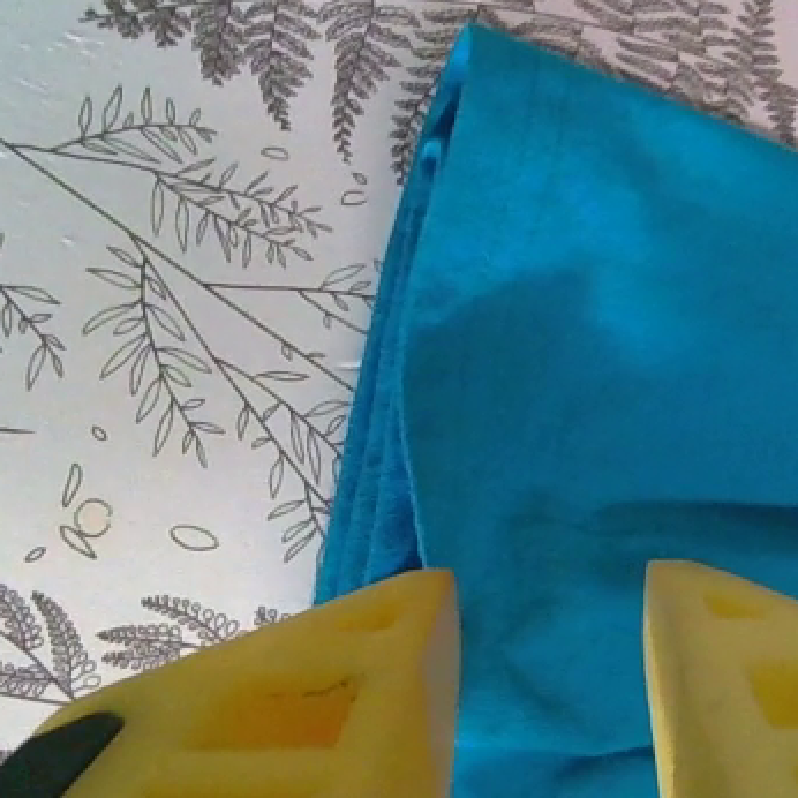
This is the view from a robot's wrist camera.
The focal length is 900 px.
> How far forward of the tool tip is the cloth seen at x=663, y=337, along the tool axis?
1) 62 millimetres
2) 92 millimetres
2
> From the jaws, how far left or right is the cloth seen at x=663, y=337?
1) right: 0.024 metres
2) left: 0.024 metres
1
